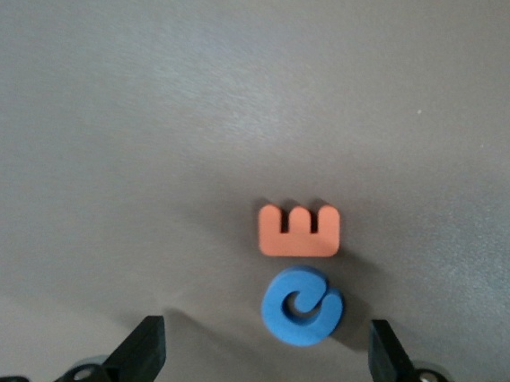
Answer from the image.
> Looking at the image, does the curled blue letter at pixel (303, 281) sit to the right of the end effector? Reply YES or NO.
YES
